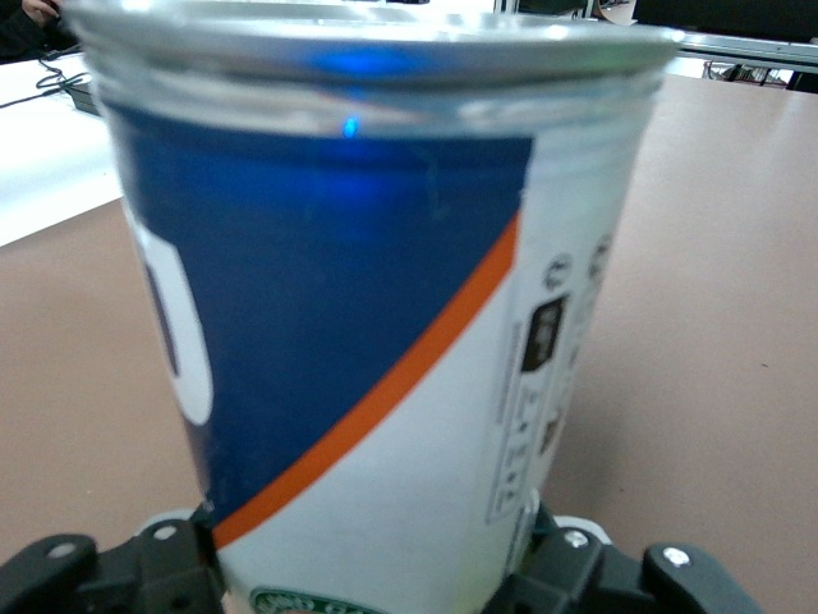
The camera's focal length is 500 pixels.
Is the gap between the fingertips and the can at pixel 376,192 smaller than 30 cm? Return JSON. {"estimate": true}
